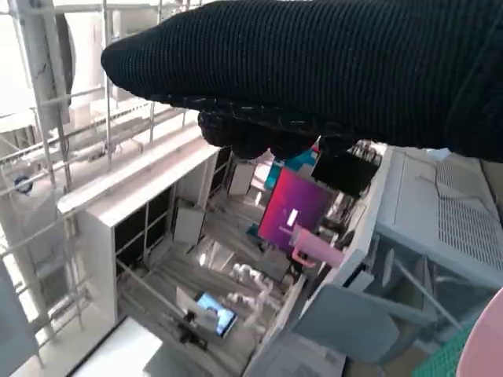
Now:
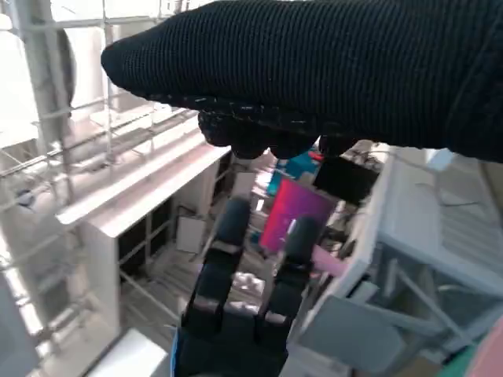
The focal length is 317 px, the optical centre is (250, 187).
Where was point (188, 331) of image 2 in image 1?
moved
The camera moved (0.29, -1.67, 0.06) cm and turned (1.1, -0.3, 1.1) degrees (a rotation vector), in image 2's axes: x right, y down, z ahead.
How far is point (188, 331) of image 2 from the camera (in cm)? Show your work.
Same point in image 1: it moved, so can't triangulate
Depth ≈ 15.4 cm
